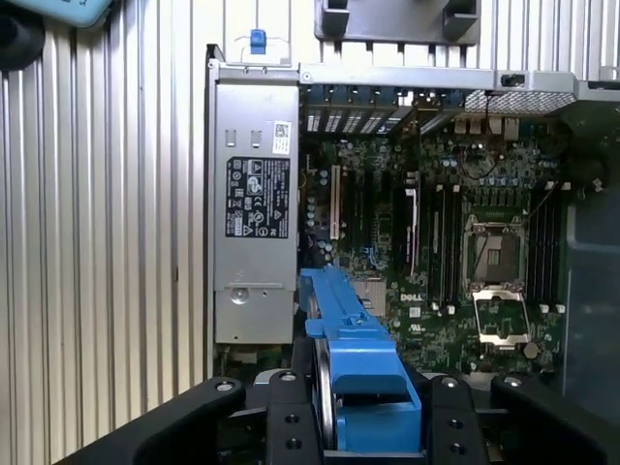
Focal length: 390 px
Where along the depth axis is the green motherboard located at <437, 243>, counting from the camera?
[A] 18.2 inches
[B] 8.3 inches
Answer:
[A]
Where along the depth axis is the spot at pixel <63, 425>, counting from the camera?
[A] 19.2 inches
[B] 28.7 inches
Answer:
[A]
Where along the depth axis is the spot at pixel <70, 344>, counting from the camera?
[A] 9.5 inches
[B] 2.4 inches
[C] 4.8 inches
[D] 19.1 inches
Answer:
[D]
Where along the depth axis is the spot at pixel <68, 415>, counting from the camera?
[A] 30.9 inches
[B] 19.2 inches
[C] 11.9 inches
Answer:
[B]
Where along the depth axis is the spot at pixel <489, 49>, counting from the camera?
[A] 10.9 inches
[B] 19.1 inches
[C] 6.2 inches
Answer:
[B]
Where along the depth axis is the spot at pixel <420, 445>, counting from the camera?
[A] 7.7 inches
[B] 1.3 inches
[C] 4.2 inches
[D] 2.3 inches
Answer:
[C]
